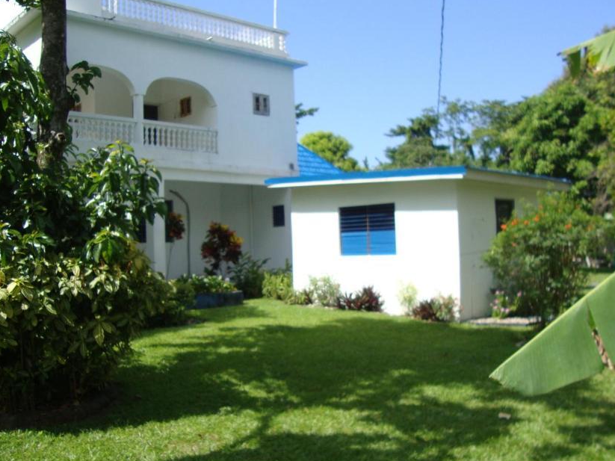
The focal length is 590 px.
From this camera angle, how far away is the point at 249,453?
15.9 feet

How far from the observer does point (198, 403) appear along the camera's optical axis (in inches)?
245

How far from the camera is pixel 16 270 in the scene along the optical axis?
200 inches

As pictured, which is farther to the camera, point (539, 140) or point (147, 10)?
point (539, 140)

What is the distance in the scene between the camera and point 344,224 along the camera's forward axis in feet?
45.3

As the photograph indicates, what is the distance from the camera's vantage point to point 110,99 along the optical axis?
16506 millimetres

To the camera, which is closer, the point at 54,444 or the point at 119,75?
the point at 54,444

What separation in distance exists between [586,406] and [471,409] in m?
1.25

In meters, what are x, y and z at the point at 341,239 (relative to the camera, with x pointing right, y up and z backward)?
(0.78, -0.21, -13.83)

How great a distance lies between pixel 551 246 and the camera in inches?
371

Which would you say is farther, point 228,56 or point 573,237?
point 228,56

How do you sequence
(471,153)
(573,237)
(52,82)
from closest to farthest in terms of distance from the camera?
(52,82), (573,237), (471,153)

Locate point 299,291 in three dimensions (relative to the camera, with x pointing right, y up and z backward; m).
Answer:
(-0.20, -1.50, -14.54)

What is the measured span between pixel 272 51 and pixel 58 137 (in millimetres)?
11529

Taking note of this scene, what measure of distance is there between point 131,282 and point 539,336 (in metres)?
4.01

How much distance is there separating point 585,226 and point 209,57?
10279 millimetres

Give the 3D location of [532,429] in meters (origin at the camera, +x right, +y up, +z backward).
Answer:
(2.07, -1.83, -5.46)

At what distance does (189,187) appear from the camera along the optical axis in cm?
1780

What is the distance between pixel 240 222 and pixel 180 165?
13.1 feet

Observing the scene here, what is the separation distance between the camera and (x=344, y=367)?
7.86 m

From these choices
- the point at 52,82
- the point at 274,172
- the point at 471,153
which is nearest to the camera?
the point at 52,82

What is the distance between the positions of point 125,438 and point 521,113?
2544 centimetres

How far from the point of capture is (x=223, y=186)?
18803 mm
